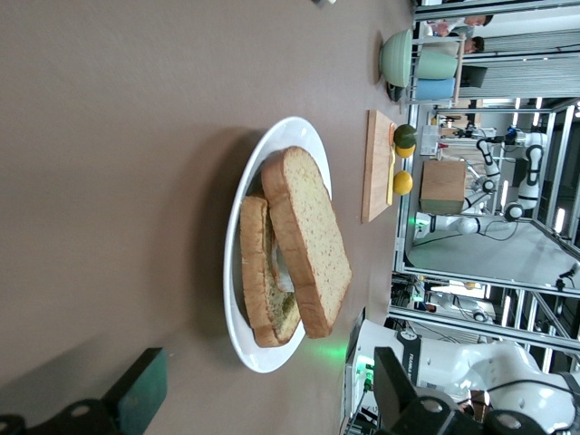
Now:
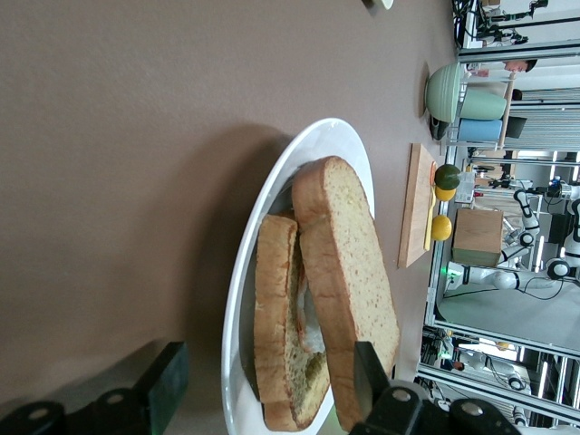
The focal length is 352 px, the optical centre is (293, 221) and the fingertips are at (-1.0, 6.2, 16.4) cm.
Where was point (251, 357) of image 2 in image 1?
[242, 297]
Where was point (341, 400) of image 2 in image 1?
[305, 318]
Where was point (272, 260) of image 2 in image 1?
[251, 228]
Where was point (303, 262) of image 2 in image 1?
[273, 228]
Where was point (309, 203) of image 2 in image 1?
[274, 186]
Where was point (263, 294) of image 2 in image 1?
[246, 252]
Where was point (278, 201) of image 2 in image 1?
[252, 185]
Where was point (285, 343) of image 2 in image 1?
[265, 285]
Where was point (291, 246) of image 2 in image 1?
[264, 217]
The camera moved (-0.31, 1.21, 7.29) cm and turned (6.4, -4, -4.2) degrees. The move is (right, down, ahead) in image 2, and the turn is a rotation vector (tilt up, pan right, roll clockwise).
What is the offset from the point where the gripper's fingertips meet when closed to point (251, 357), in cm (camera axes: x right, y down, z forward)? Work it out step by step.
Same point in image 1: (242, 297)
Lens distortion: small
Corrected for the turn = (242, 297) rotated by (-6.4, 4, 4.2) degrees = (259, 335)
Disparity in y = 335 - 357 = -22 px
Pixels from centre = 335 - 221 = 114 px
Depth = (focal length * move down - pixels from centre * move ahead) / disparity = (352 * 1.21 - 114 * 7.29) / (-22) = (425.92 - 831.06) / (-22) = -405.14 / (-22) = 18.4 cm
Right of the camera = (x - centre x) * depth / focal length = (251 - 293) * 18.4 / 352 = -2.2 cm
Down from the camera = (y - centre y) * depth / focal length = (357 - 221) * 18.4 / 352 = 7.1 cm
Offset = (right, down, depth) - fingertips = (-2.2, 7.1, 18.4) - (-1.0, 6.2, 16.4) = (-1.2, 0.9, 2.0) cm
Between the fingers? no
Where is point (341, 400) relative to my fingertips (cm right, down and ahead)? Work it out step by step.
Same point in image 1: (305, 318)
Lens distortion: small
Corrected for the turn = (305, 318) rotated by (-6.4, 4, 4.2) degrees = (322, 364)
Disparity in y = 364 - 400 = -36 px
Pixels from centre = 364 - 221 = 143 px
Depth = (focal length * move down - pixels from centre * move ahead) / disparity = (352 * 1.21 - 143 * 7.29) / (-36) = (425.92 - 1042.47) / (-36) = -616.55 / (-36) = 17.1 cm
Right of the camera = (x - centre x) * depth / focal length = (341 - 293) * 17.1 / 352 = 2.3 cm
Down from the camera = (y - centre y) * depth / focal length = (400 - 221) * 17.1 / 352 = 8.7 cm
Offset = (right, down, depth) - fingertips = (2.3, 8.7, 17.1) - (-1.0, 6.2, 16.4) = (3.3, 2.5, 0.7) cm
Between the fingers? no
